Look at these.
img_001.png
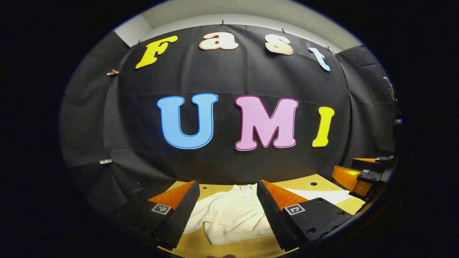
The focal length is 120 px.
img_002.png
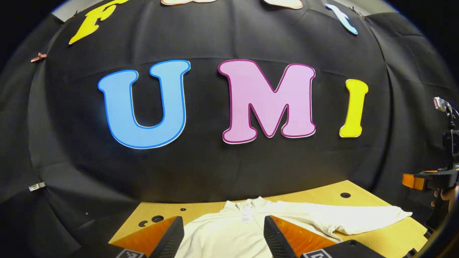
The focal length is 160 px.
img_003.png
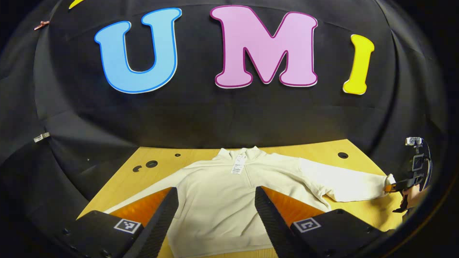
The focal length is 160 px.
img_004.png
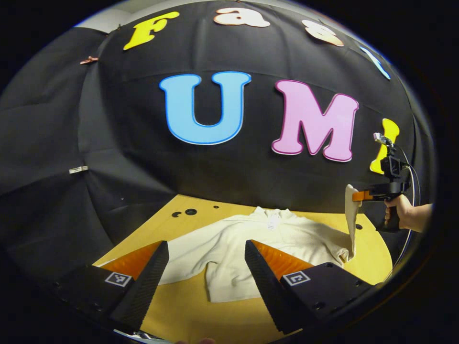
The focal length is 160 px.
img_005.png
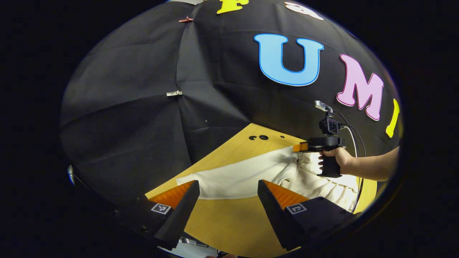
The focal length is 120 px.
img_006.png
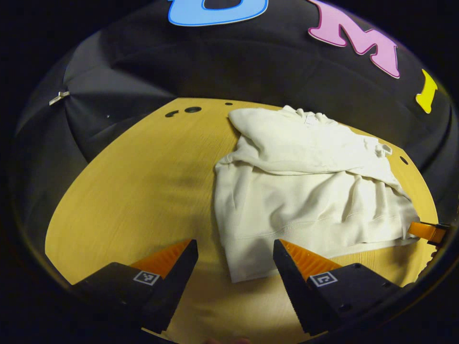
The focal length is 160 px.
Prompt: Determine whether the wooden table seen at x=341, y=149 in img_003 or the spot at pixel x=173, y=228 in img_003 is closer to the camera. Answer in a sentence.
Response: It looks like the spot at pixel x=173, y=228 in img_003 is nearer.

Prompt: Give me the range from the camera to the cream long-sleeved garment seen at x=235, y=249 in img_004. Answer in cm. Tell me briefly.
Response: Depth: 42 cm.

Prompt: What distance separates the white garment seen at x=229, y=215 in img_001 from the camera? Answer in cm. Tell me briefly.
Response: Depth: 38 cm.

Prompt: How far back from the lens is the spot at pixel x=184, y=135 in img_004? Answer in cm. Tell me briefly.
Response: 53 cm, roughly.

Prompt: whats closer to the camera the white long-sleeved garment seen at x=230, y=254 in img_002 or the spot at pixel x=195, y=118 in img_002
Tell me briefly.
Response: Closer: the white long-sleeved garment seen at x=230, y=254 in img_002

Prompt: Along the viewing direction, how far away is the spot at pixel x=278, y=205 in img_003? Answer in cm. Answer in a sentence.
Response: The depth is 11 cm.

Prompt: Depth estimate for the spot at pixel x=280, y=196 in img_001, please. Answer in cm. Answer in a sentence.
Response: That's 9 cm.

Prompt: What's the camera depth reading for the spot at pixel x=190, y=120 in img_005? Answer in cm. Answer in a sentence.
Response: That's 71 cm.

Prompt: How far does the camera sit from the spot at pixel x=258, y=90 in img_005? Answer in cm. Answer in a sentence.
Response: I'd estimate 54 cm.

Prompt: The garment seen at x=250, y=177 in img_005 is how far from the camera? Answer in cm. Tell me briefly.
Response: Looks like 37 cm.

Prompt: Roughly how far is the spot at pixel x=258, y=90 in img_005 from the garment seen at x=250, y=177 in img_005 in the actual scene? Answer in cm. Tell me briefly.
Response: 47 cm

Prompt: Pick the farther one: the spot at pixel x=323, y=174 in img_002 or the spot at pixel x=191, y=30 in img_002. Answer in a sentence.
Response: The spot at pixel x=323, y=174 in img_002 is deeper.

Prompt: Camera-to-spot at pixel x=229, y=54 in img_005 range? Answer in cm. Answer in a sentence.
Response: It's 48 cm away.

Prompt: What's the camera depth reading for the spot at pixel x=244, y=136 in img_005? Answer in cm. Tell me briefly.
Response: Roughly 61 cm from the viewpoint.

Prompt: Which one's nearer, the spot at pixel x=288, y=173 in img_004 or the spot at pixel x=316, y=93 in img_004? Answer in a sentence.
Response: The spot at pixel x=316, y=93 in img_004 sits closer.

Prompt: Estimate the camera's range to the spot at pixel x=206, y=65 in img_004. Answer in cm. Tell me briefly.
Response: Close to 42 cm.

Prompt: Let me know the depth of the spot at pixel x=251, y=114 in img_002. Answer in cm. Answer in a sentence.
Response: Its depth is about 50 cm.

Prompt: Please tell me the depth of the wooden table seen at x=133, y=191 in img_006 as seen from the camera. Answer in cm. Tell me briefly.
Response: Approximately 22 cm.

